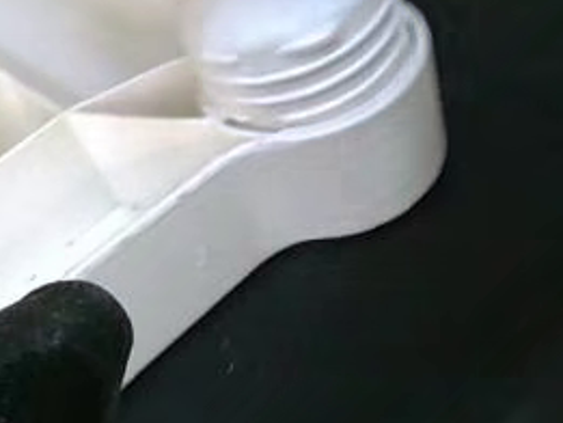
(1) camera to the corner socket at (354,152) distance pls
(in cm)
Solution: 20.1
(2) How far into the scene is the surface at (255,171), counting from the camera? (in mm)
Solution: 201
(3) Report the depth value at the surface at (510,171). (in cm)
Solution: 21.2
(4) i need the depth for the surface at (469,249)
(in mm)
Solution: 202
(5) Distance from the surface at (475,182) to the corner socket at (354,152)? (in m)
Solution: 0.033
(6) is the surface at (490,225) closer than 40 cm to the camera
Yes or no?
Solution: Yes
